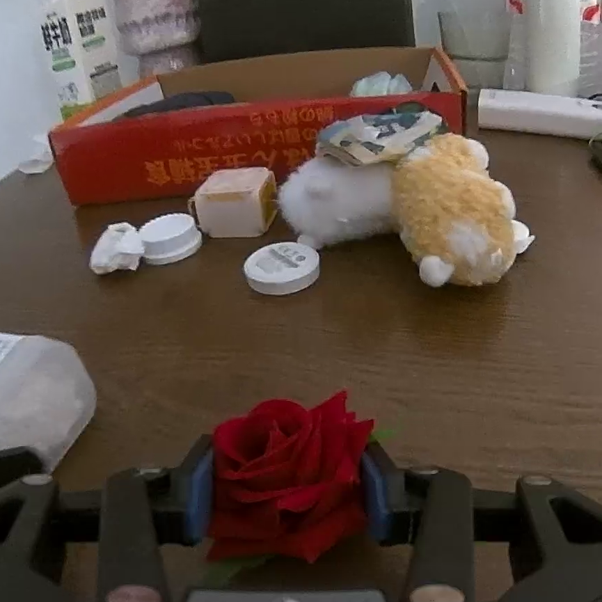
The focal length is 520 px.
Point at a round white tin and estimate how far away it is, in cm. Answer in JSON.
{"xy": [282, 268], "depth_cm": 27.3}
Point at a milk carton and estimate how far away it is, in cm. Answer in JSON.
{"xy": [76, 42], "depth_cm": 55.3}
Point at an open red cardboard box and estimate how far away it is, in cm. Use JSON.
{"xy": [257, 143], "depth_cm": 35.5}
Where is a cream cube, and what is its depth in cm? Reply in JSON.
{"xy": [233, 202], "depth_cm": 31.4}
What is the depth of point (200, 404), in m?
0.216
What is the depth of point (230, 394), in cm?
21.9
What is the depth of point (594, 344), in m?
0.209
